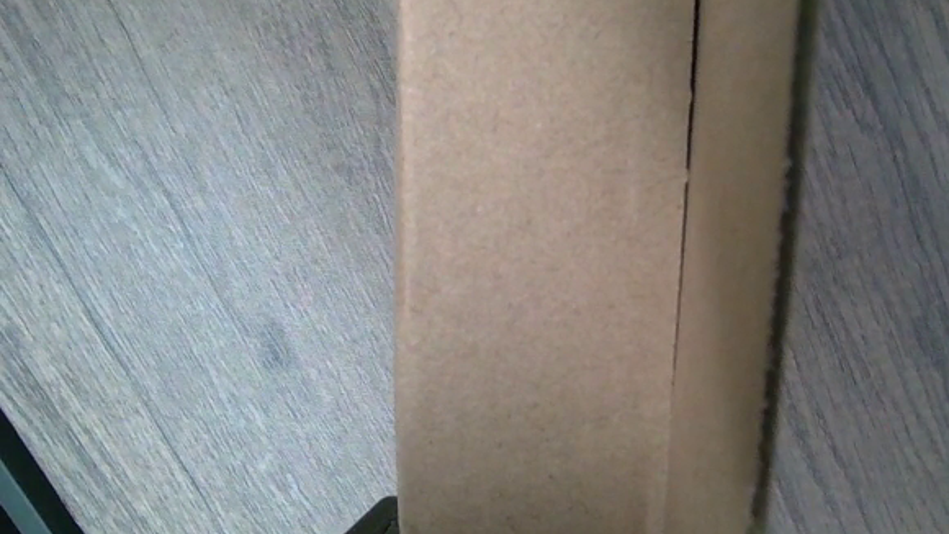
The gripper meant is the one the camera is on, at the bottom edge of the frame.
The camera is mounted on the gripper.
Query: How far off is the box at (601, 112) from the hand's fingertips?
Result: roughly 6.1 cm
